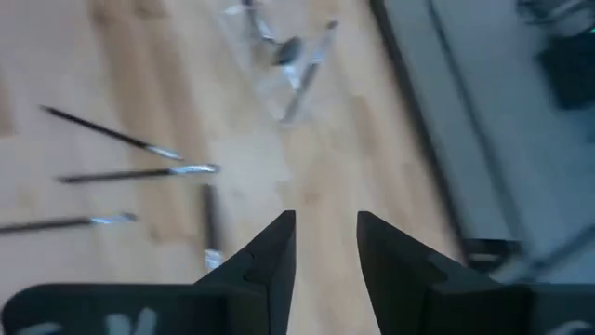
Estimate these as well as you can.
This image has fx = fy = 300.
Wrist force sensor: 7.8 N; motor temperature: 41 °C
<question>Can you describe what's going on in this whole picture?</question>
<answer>A blurry view looks down on a light wooden surface with several thin, dark-handled tools lying loose on it. A clear container holding a few more items sits near the top, and two black gripper fingers reach in from the bottom. A grey area with some dark shapes fills the right side.</answer>
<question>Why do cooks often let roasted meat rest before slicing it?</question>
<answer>Resting helps the meat hold on to more of its juices when it is cut.</answer>
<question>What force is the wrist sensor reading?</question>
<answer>7.8 N</answer>
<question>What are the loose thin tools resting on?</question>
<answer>They are lying on a light wooden surface.</answer>
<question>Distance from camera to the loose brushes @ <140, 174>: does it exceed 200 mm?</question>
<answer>yes</answer>
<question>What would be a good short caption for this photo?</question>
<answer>A robot gripper hovers over a wooden table scattered with slim, dark-handled tools.</answer>
